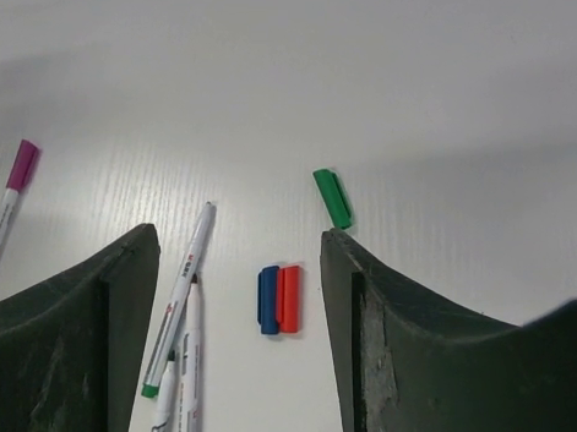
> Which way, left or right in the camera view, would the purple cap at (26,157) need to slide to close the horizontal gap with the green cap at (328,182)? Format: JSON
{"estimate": "right"}
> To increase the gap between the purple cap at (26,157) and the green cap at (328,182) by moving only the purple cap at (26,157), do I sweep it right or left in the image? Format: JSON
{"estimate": "left"}
